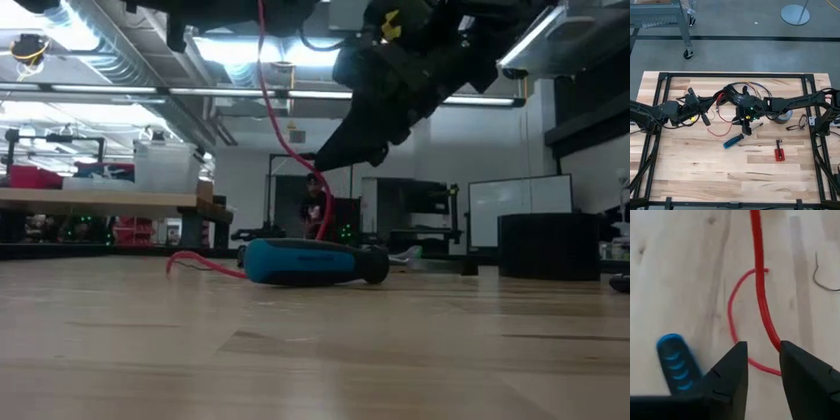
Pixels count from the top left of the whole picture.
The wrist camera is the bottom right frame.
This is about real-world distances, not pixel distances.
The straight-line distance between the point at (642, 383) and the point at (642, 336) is 5.5cm.
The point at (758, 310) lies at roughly 24.8cm from the camera.
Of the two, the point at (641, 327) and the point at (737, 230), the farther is the point at (737, 230).
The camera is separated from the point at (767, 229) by 30.9cm.
